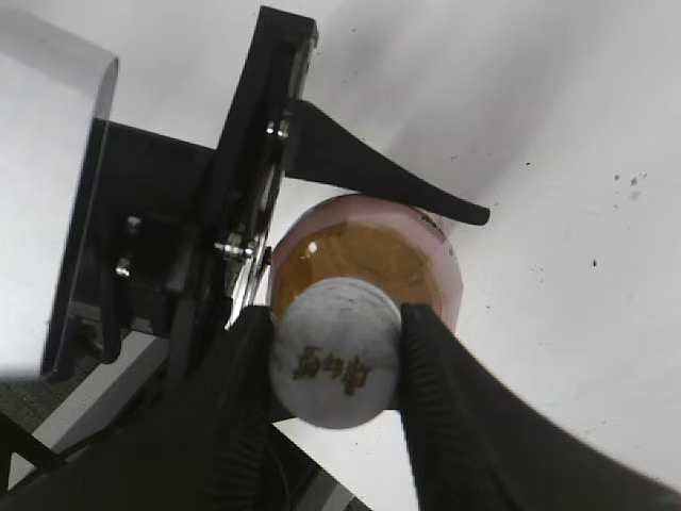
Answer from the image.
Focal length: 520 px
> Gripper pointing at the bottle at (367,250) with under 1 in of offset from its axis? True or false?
True.
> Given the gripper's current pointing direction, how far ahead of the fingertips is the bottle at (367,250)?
2.8 cm.
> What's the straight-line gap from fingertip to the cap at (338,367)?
1.7 cm.
